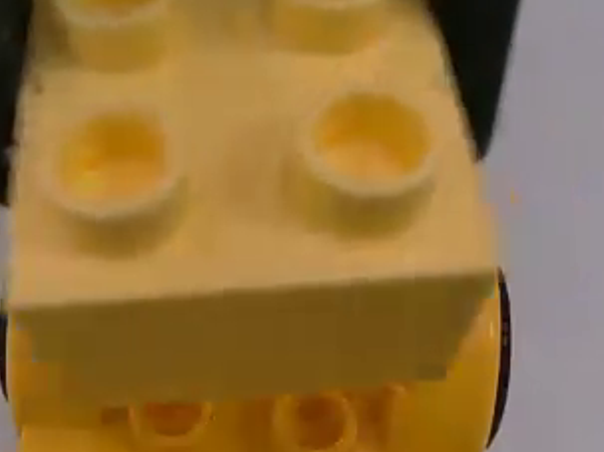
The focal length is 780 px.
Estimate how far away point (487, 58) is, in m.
0.060
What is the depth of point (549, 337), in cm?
12.0
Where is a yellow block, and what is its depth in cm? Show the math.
Location: (252, 212)
Endpoints: (14, 183), (468, 144)
Apparent size = sqrt((468 - 14)^2 + (183 - 144)^2) = 456 px
Actual size: about 3.1 cm
Distance from the camera = focal length * actual size / apparent size = 780 * 3.1 / 456 = 5.3 cm
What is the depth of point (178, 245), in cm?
5.2
